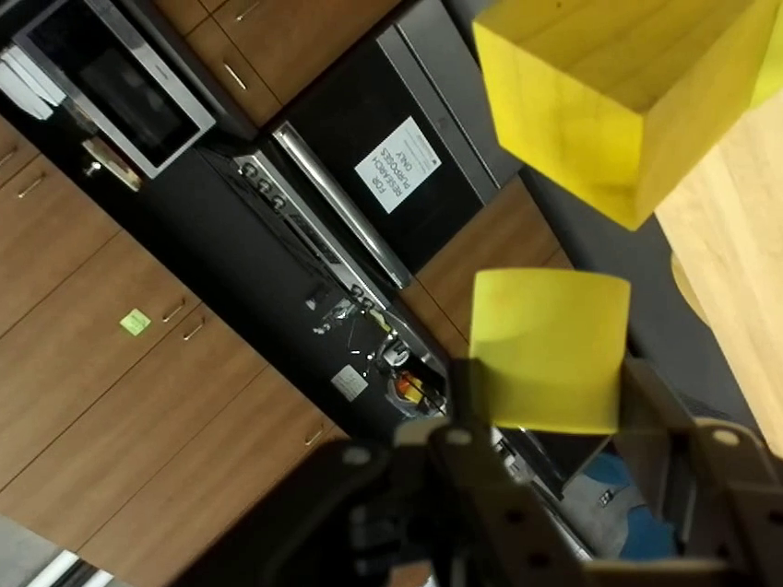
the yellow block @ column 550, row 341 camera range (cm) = 15.4
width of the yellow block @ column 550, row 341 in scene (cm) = 3.7
